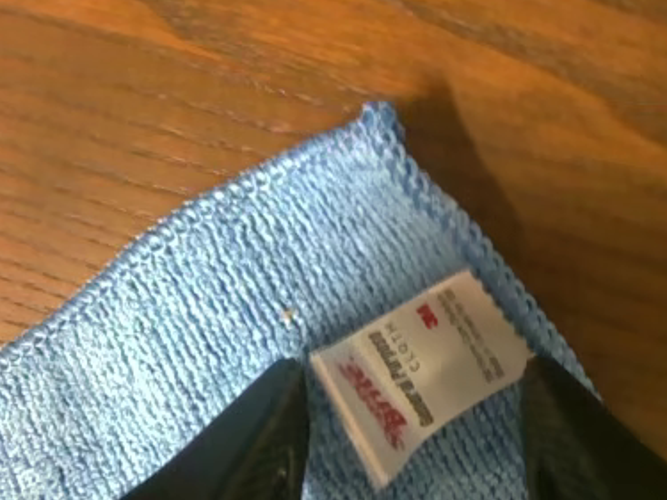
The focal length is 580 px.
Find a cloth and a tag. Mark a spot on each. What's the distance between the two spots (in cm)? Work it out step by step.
Cloth: at (299, 250), depth ≈ 9.3 cm
Tag: at (438, 354), depth ≈ 8.5 cm
Difference across the image ≈ 2.6 cm
Depth difference = 9.3 − 8.5 = 0.8 cm
Distance = √(difference across the image² + depth difference²) = √(2.6² + 0.8²) = 2.7 cm
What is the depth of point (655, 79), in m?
0.097
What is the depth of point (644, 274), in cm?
9.6
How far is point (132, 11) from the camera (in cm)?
10.9
